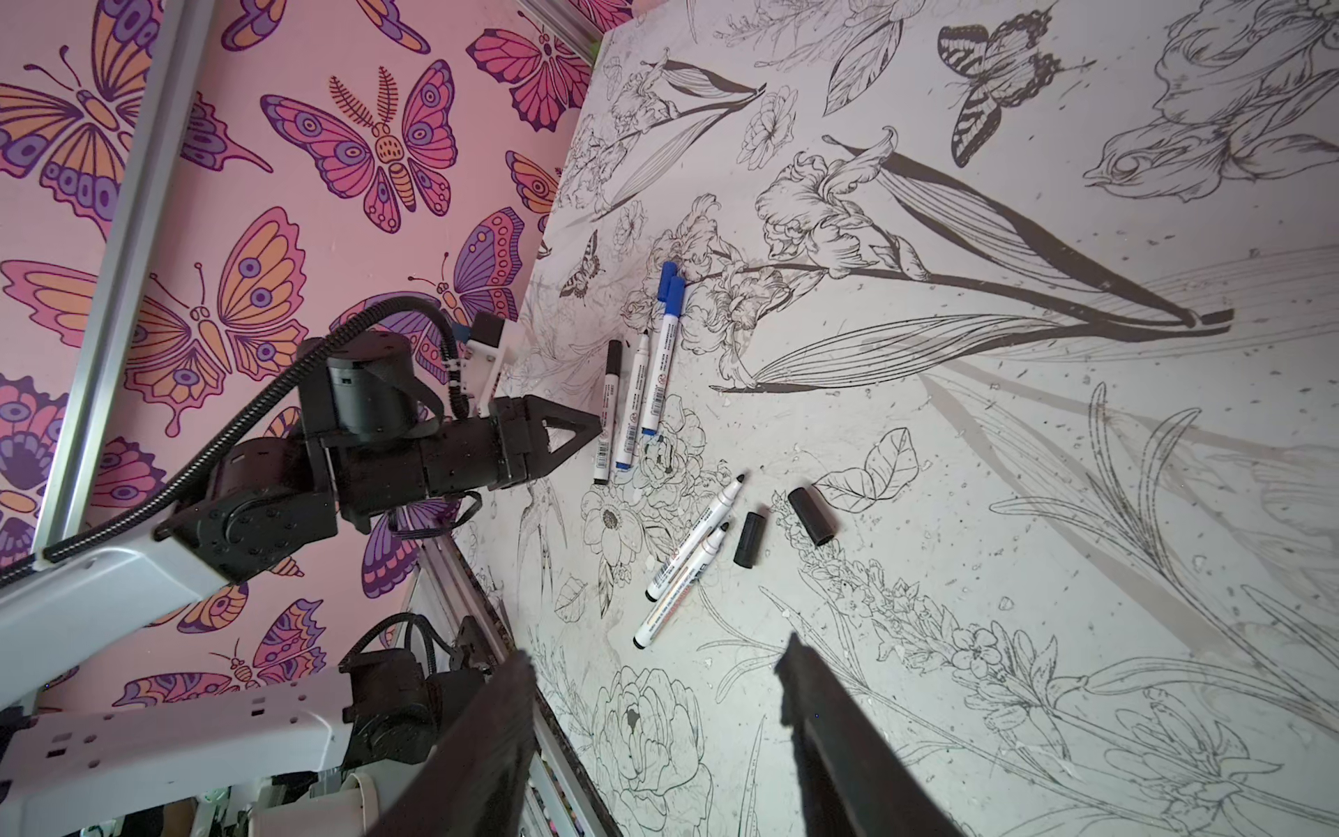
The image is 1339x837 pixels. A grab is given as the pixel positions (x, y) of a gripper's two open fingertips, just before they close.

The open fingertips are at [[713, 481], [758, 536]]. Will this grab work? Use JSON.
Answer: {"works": false, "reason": "off_balance"}

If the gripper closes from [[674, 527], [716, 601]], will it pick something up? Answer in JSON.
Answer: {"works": true}

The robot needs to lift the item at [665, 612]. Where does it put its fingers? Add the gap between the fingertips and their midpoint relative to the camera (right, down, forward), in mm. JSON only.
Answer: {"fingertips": [[676, 540], [707, 590]], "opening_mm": 46, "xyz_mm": [27, 114, 365]}

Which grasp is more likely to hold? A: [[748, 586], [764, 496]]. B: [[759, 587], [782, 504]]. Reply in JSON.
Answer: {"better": "A", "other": "slips"}

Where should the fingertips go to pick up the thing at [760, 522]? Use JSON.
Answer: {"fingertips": [[735, 531], [776, 549]]}

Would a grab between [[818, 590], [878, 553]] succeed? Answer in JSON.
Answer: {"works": false, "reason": "misses"}

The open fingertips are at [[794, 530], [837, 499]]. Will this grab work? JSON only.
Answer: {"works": true}

